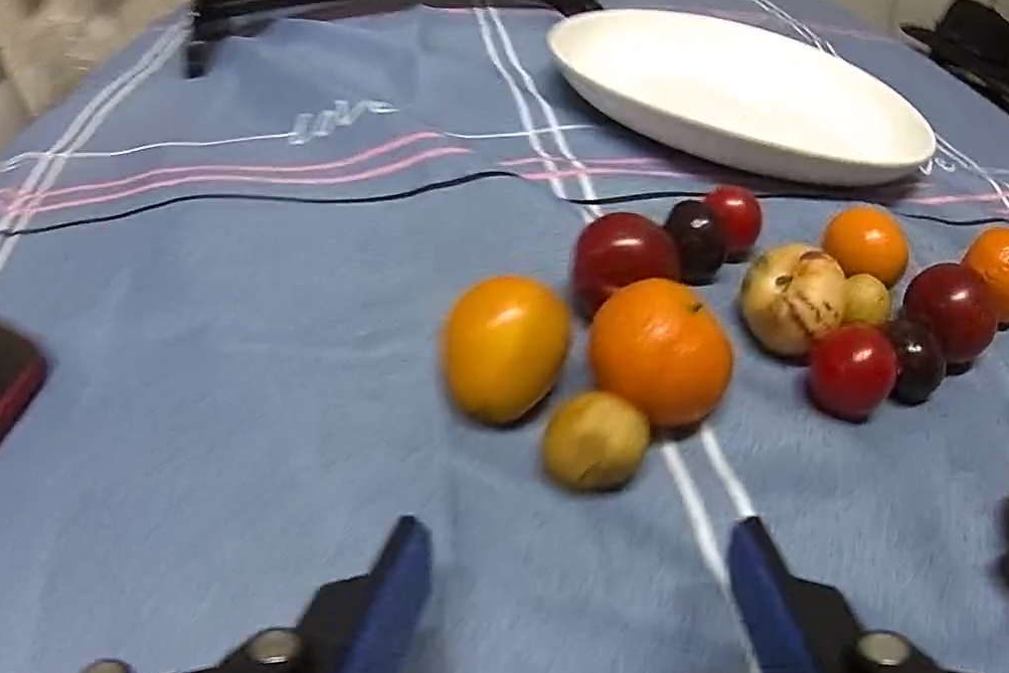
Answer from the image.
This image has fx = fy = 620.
<question>Which way must the camera pan, right or left, for the tomato located at (854, 362) to arrive at the middle of the frame?</question>
<answer>right</answer>
<question>In the camera image, is it false that the orange located at (658, 349) isn't on the tomato located at (854, 362)'s left?</question>
<answer>yes</answer>
<question>Which side of the orange located at (658, 349) would you tap to send it away from the middle of the picture, right or left?</question>
<answer>left</answer>
